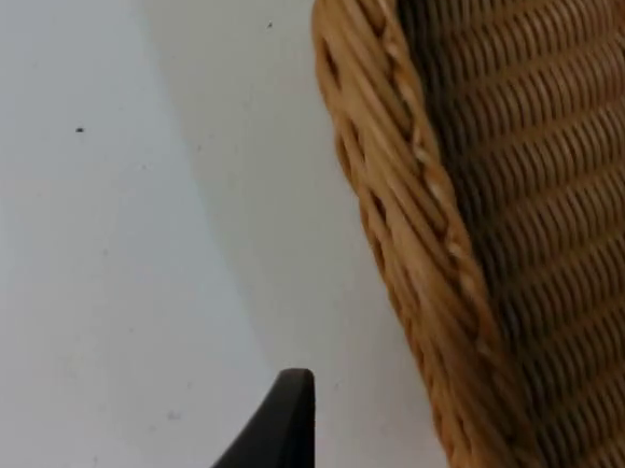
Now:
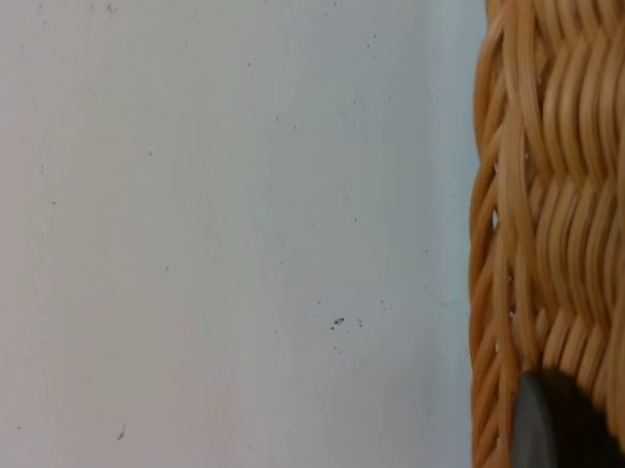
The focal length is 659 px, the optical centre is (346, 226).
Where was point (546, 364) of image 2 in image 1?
moved
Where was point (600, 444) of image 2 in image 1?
on the gripper
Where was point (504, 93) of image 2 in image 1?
moved
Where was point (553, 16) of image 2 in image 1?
moved
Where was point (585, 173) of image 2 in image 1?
moved
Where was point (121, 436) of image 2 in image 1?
out of view
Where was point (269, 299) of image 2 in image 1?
out of view
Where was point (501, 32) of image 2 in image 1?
moved
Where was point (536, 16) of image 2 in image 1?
moved
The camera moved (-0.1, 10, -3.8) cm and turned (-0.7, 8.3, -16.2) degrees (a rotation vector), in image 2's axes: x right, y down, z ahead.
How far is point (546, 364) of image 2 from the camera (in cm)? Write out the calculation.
Same point in image 1: it moved, so can't triangulate
Depth ≈ 12.0 cm
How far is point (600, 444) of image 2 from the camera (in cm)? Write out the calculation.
Same point in image 1: it moves with the camera, so can't triangulate
Depth ≈ 8.8 cm
